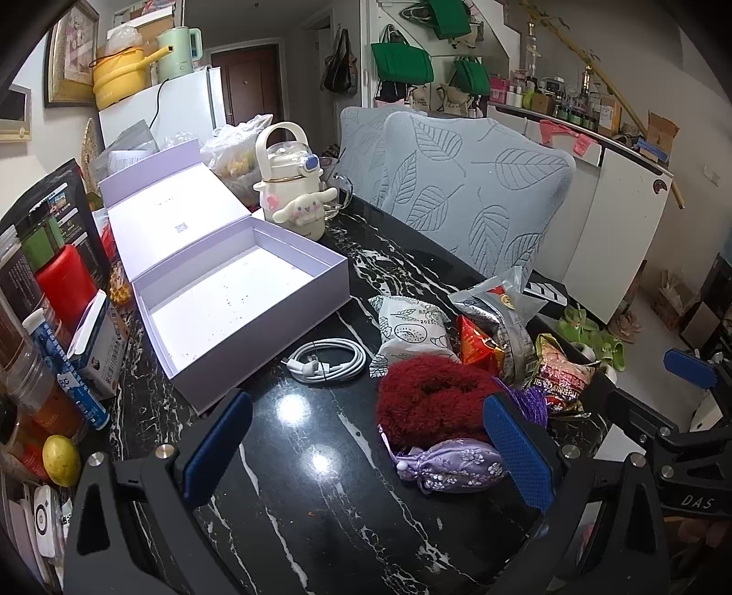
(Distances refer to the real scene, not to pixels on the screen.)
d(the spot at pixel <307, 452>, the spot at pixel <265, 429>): 4cm
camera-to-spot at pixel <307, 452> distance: 21cm
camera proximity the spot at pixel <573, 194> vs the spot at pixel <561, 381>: the spot at pixel <561, 381>
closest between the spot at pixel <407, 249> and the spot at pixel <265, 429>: the spot at pixel <265, 429>
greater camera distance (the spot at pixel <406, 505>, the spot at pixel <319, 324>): the spot at pixel <319, 324>
